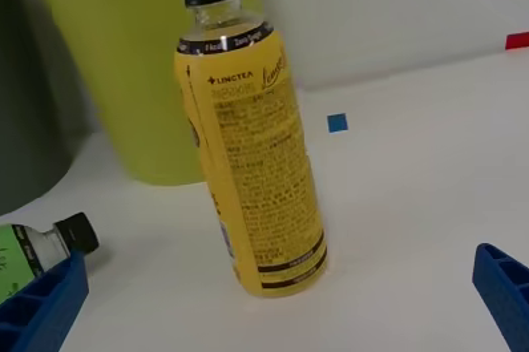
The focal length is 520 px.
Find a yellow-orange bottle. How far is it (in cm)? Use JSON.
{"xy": [239, 100], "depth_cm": 26.9}
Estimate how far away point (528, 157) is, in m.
0.41
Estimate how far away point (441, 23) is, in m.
0.60
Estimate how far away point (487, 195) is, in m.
0.38
